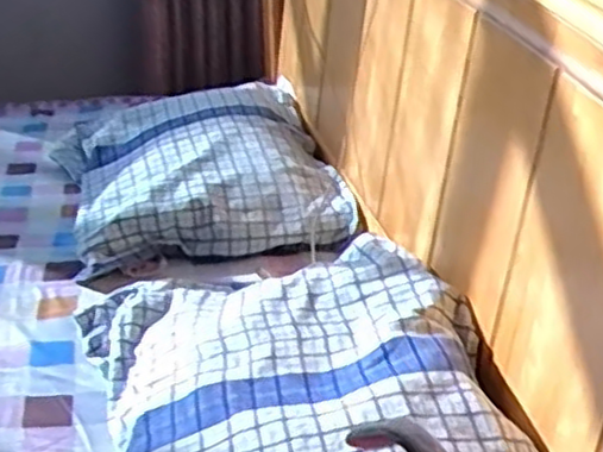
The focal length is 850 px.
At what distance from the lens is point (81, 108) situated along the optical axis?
172.1 cm

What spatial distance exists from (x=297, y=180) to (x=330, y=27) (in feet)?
0.950

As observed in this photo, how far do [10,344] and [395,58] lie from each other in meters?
0.604

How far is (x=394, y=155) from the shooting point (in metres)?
1.129

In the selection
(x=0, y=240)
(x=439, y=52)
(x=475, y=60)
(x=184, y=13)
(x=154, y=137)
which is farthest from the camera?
(x=184, y=13)

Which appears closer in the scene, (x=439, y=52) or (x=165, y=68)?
(x=439, y=52)

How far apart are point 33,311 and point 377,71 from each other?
558mm

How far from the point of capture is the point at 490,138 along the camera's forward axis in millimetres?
836

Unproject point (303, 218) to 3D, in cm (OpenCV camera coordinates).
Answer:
(0.3, -1.1, 121.7)

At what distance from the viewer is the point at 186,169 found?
1.260 meters

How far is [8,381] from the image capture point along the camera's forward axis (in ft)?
3.162

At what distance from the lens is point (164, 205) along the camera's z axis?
3.954 ft

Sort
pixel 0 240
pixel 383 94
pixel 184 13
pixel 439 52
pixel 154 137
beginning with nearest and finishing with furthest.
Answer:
pixel 439 52 → pixel 383 94 → pixel 0 240 → pixel 154 137 → pixel 184 13

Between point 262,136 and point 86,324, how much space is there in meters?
0.474

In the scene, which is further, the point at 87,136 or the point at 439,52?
the point at 87,136

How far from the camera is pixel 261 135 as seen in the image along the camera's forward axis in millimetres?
1371

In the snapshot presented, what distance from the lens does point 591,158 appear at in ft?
2.164

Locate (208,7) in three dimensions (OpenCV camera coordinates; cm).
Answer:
(-22.5, -52.9, 207.2)

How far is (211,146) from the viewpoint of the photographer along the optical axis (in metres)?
1.312

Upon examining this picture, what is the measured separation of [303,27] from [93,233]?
654 millimetres

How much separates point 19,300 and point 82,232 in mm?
136

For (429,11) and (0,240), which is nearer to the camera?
(429,11)

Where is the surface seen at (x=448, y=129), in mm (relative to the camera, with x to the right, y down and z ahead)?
(163, -107, 937)
